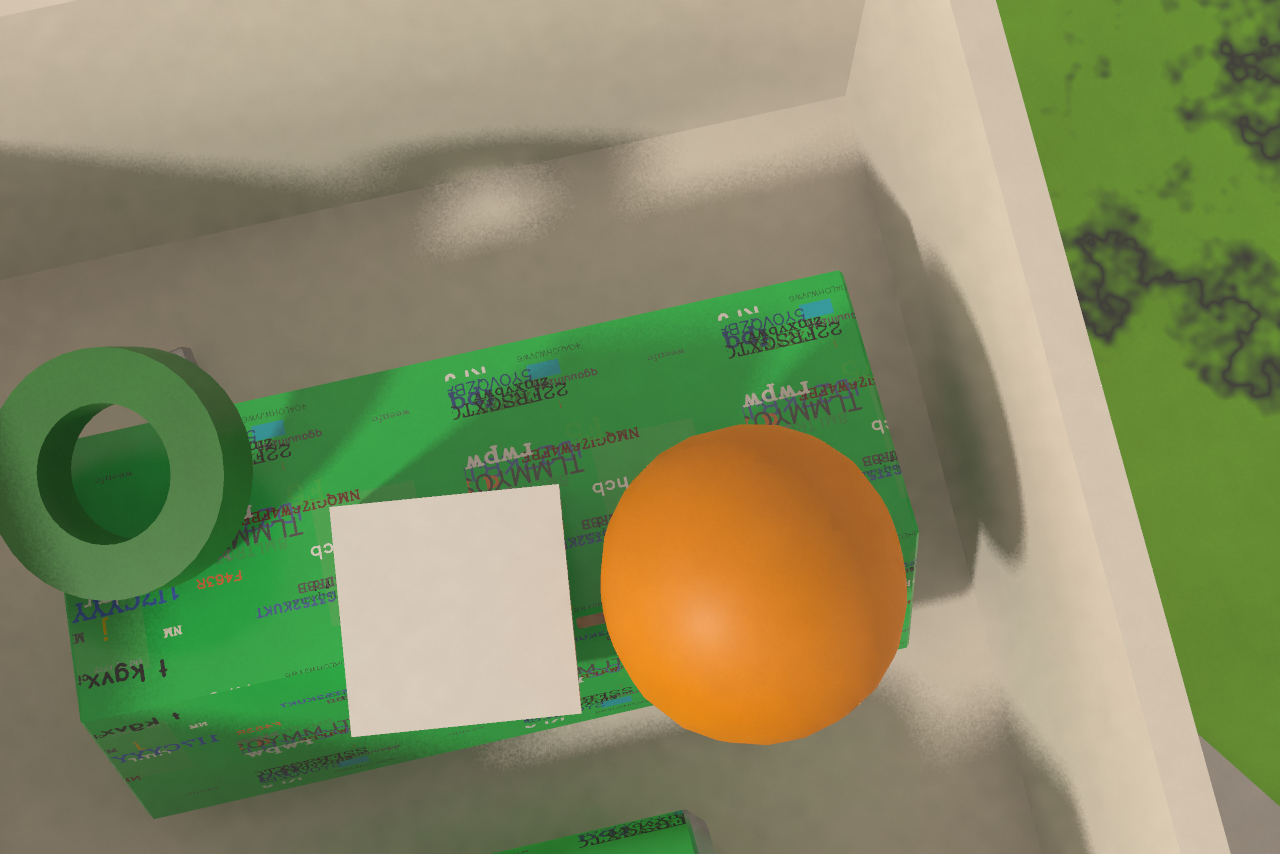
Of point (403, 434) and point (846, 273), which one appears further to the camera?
point (846, 273)

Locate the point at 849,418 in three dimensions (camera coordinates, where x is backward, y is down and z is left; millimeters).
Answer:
(-611, -2, -49)

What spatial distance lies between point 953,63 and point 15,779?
1.016 feet

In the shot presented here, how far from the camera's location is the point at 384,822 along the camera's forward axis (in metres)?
0.67

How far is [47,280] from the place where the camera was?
704 millimetres

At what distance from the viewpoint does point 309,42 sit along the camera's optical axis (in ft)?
1.95

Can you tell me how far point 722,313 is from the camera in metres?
0.63

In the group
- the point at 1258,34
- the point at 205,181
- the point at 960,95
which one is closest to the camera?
the point at 960,95

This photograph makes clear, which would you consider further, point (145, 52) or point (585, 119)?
point (585, 119)

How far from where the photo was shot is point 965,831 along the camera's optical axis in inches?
26.38

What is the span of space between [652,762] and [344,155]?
177 millimetres

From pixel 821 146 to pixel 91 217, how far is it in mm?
197

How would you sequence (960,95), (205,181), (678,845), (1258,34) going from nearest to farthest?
(960,95), (678,845), (205,181), (1258,34)

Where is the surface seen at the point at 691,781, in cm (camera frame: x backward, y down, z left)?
(-67.3, 9.2, -1.3)

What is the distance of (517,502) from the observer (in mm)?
558

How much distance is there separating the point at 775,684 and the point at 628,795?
5.85 inches

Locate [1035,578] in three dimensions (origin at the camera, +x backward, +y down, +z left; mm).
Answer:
(-592, 35, -90)

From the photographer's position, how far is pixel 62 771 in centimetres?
67.5

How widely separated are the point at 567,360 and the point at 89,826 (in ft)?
0.59

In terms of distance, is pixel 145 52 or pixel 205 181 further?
pixel 205 181

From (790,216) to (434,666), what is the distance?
0.20 m

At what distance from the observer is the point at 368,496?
0.61 metres

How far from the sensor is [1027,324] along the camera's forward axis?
1.763 ft
